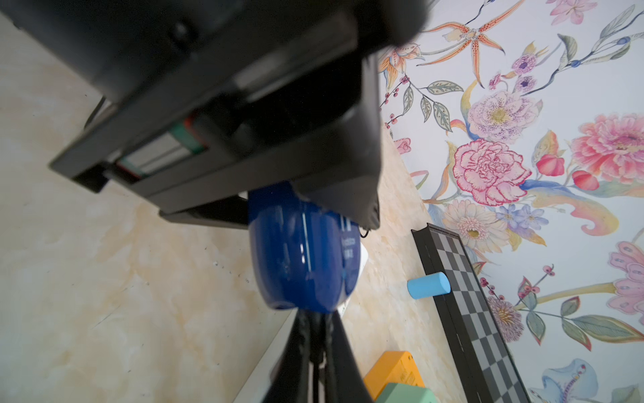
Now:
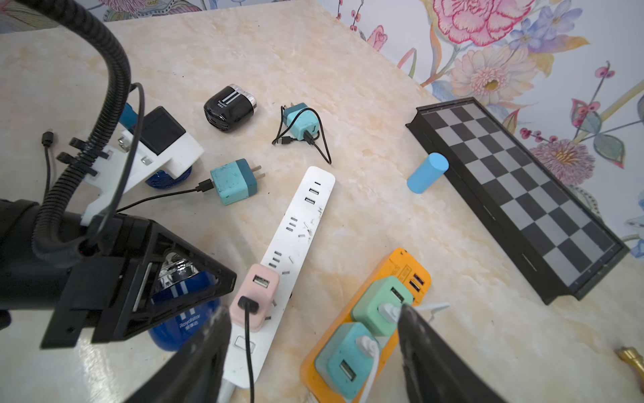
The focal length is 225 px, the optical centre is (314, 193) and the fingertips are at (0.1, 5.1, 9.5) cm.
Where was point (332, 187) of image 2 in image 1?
[364, 265]
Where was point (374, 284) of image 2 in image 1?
[401, 388]
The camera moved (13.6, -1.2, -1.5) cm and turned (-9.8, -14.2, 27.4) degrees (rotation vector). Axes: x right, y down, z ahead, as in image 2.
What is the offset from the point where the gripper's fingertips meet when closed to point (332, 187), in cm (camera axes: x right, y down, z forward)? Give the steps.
Match in image 1: (364, 265)
Lens distortion: small
Corrected for the turn = (364, 265) rotated by (9.8, 14.2, -27.4) degrees = (444, 184)
Parallax in x = 444 - 332 = 112 px
Pixels from centre = 444 - 314 = 130 px
Depth = (focal length * move right - pixels from centre * move ahead) / parallax = (225 * 13.6 - 130 * (-1.5)) / 112 = (3060 - (-195)) / 112 = 3255 / 112 = 29.1 cm
Right of the camera = (x - centre x) * depth / focal length = (332 - 314) * 29.1 / 225 = 2.3 cm
Down from the camera = (y - centre y) * depth / focal length = (187 - 193) * 29.1 / 225 = -0.8 cm
Offset = (right, down, depth) - fingertips = (2.3, -0.8, 29.1) - (0.1, 5.1, 9.5) = (2.2, -5.9, 19.6) cm
Would the fingertips close on that exact spot? no
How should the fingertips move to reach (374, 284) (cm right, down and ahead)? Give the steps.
Match in image 1: (401, 388)
Lens distortion: small
Corrected for the turn = (401, 388) rotated by (9.8, 14.2, -27.4) degrees = (538, 282)
Parallax in x = 538 - 374 = 164 px
Pixels from centre = 538 - 314 = 224 px
Depth = (focal length * move right - pixels from centre * move ahead) / parallax = (225 * 13.6 - 224 * (-1.5)) / 164 = (3060 - (-336)) / 164 = 3396 / 164 = 20.7 cm
Right of the camera ≈ 5.6 cm
Down from the camera ≈ 7.8 cm
Offset = (right, down, depth) - fingertips = (5.6, 7.8, 20.7) - (0.1, 5.1, 9.5) = (5.5, 2.7, 11.2) cm
Would the fingertips close on that exact spot? no
